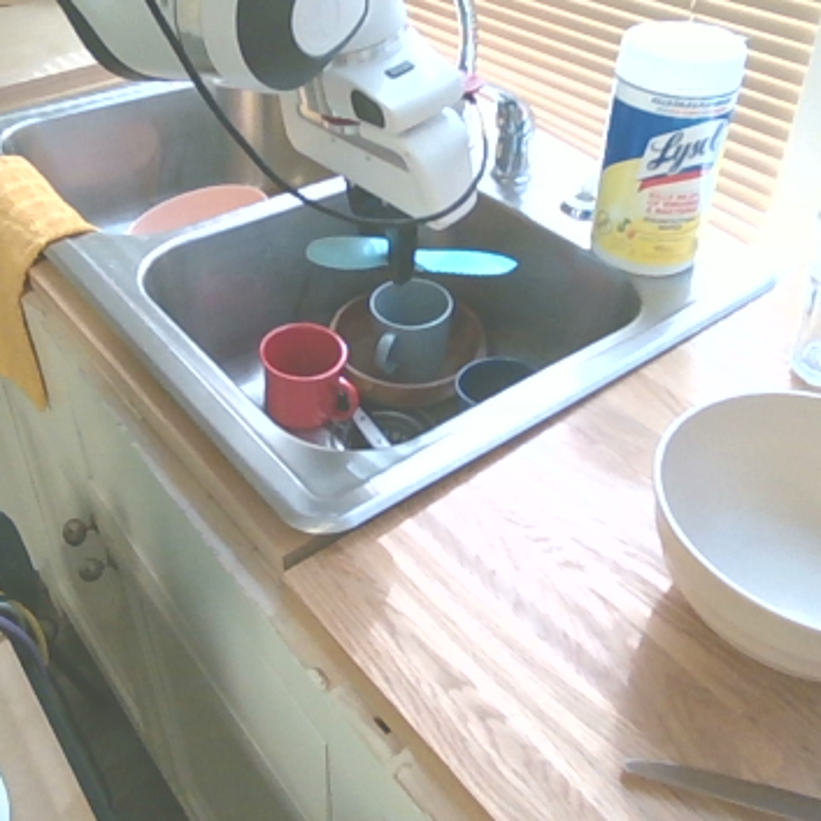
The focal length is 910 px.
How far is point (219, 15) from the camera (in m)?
0.504
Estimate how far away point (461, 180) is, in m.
0.625
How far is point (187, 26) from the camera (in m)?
0.520
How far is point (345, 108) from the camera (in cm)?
62.0
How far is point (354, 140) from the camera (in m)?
0.677
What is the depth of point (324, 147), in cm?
72.2
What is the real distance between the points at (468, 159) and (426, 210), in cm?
4.8
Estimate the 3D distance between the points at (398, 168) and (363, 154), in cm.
4.2
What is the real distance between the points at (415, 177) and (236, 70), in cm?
16.0
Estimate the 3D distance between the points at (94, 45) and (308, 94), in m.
0.147
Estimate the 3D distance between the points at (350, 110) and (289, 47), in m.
0.114
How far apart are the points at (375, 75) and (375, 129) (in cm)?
3.6
